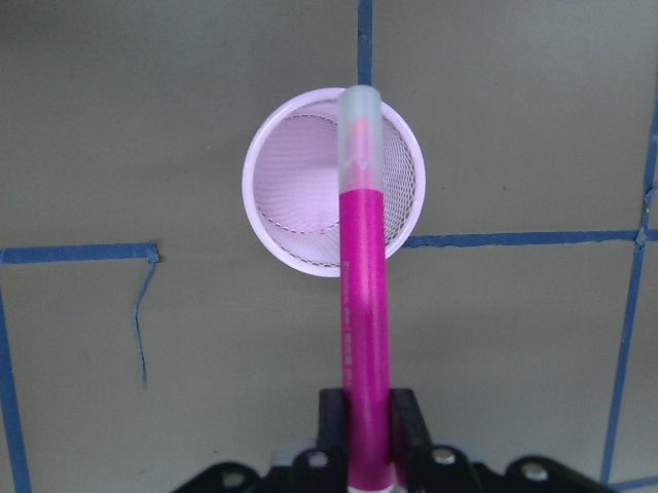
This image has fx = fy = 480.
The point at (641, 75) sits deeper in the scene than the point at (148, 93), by 7.1 centimeters.
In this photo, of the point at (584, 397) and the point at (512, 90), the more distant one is the point at (584, 397).
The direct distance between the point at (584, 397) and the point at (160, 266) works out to 36.9 centimeters.
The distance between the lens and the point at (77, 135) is 28.9 centimeters.
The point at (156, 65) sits 29.0 centimeters from the camera.
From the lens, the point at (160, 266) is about 31.5 centimeters away.
